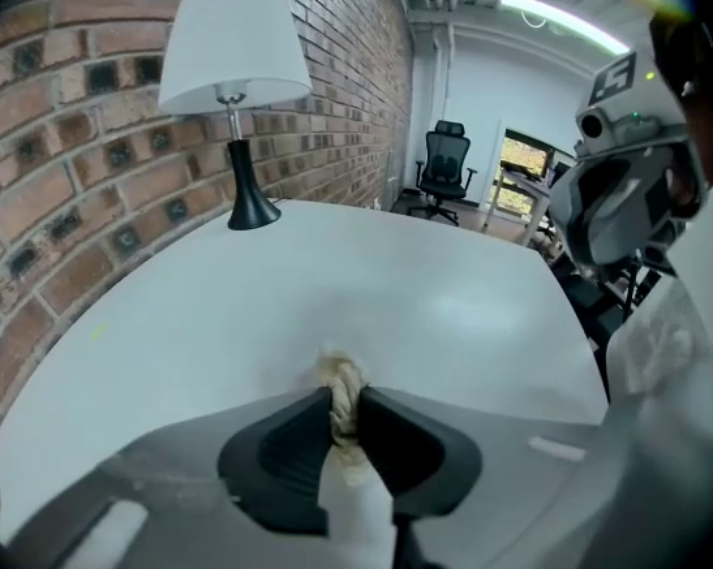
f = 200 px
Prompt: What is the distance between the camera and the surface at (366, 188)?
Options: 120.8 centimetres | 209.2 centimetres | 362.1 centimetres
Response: 120.8 centimetres

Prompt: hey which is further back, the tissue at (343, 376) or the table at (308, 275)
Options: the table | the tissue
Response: the table

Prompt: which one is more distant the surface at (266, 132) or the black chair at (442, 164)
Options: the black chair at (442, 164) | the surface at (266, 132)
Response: the black chair at (442, 164)

